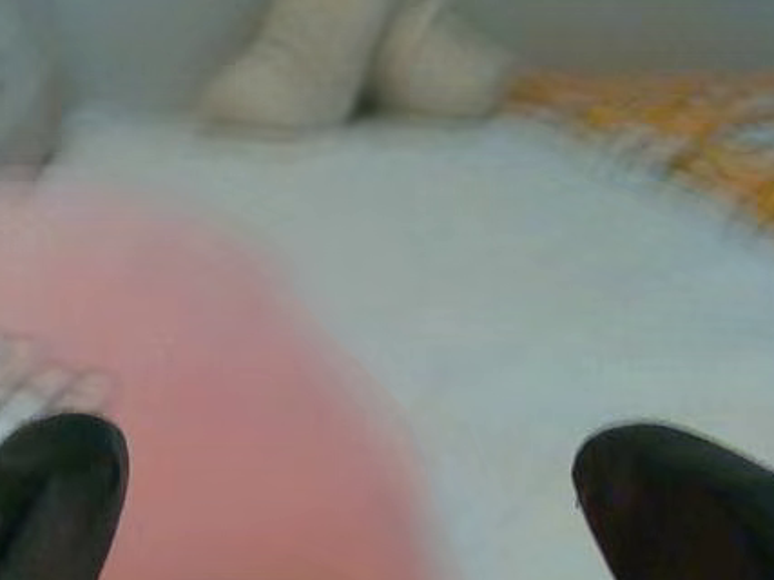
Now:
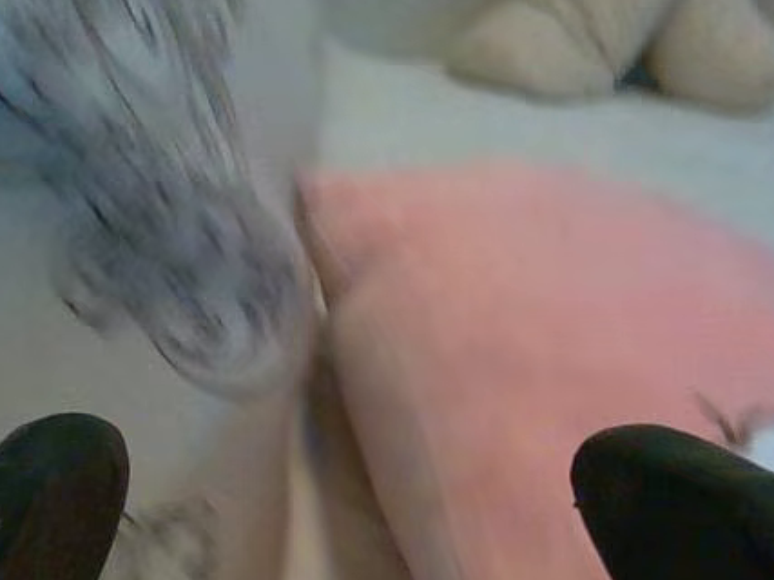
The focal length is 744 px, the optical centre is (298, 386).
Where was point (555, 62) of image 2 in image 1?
[286, 101]
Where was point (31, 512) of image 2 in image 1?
on the gripper
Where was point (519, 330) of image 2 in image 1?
out of view
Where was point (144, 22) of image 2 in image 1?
out of view
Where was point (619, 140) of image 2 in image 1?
[339, 160]
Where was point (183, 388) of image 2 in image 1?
out of view
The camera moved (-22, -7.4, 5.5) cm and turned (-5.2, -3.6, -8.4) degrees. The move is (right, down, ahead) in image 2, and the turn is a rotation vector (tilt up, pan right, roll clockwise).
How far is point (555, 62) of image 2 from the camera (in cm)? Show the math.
In image 1: (286, 101)
Lens distortion: small
Corrected for the turn = (286, 101) rotated by (5.2, 3.6, 8.4) degrees = (382, 25)
Disparity in x = 382 - 555 = -173 px
Pixels from centre = 382 - 298 = 84 px
Depth = (focal length · move right - pixels from centre · move ahead) / disparity = (744 · (-22) - 84 · 5.5) / (-173) = (-16368 - 462) / (-173) = -16830 / (-173) = 97.3 cm
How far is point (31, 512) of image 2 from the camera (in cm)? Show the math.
In image 1: it moves with the camera, so can't triangulate
Depth ≈ 7.3 cm
